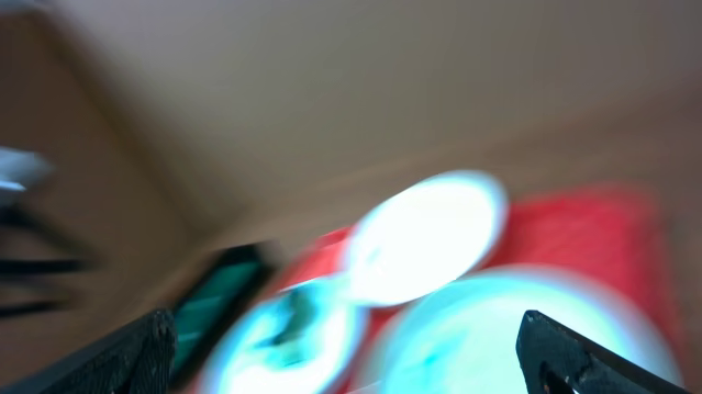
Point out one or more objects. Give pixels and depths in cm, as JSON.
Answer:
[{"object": "red tray", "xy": [593, 228], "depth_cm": 32.0}, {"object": "white plate", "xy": [422, 236], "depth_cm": 43.3}]

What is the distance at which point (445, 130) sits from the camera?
0.63m

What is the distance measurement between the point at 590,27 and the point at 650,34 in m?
0.07

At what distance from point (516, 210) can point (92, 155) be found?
971 millimetres

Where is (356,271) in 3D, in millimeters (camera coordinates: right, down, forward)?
(6, 89, 426)

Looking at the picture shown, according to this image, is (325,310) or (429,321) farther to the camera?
(325,310)

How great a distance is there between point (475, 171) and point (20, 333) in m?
0.89

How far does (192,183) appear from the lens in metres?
1.06

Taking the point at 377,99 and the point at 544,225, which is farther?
the point at 377,99

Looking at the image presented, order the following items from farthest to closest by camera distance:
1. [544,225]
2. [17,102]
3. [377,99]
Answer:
[17,102] > [377,99] > [544,225]

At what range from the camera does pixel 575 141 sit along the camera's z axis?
451 mm

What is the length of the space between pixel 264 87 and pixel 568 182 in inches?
23.63

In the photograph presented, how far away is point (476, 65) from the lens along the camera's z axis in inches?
21.43

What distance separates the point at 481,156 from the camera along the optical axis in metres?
0.55

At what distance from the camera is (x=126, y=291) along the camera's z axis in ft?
2.79

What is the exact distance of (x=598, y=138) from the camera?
0.43 m

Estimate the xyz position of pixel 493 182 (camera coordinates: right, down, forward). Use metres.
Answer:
(0.187, -0.019, 0.470)

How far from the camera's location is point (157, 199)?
977mm
